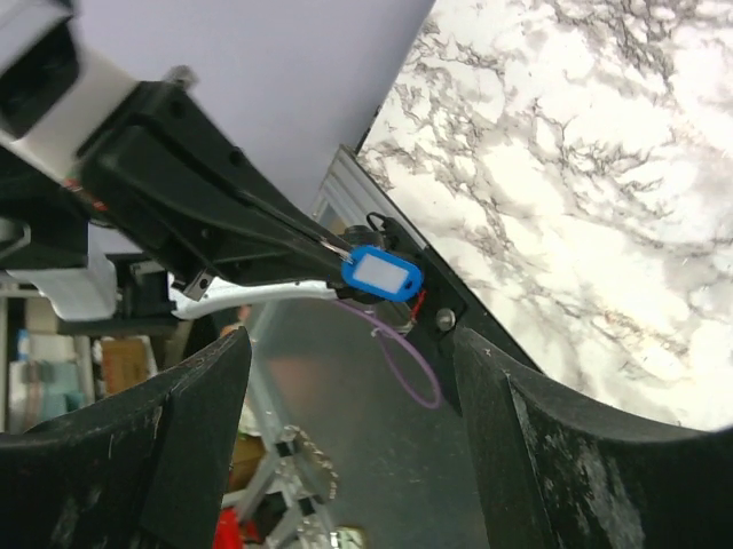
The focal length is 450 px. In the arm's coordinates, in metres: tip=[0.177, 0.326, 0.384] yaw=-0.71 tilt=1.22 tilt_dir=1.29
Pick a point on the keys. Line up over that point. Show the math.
Keys: pixel (381, 275)
Going straight down, the gripper lands at: (683, 338)
Error right in the image ~ -0.047 m
Error up in the image ~ 0.032 m
Image right, in the arm's axes = (cos(yaw), sin(yaw)) = (cos(-0.71), sin(-0.71)) = (0.758, -0.652)
Image up, in the arm's axes = (-sin(yaw), cos(yaw)) = (0.652, 0.758)
Move = error right * image right + error up * image up = -0.047 * (0.758, -0.652) + 0.032 * (0.652, 0.758) = (-0.015, 0.055) m
Target = tip + move = (0.177, 0.326) + (-0.015, 0.055) = (0.162, 0.381) m
Distance to move = sqrt((-0.015)**2 + 0.055**2) = 0.057 m
Lined up before moving (within 0.02 m)? 0.057 >= 0.02, so no
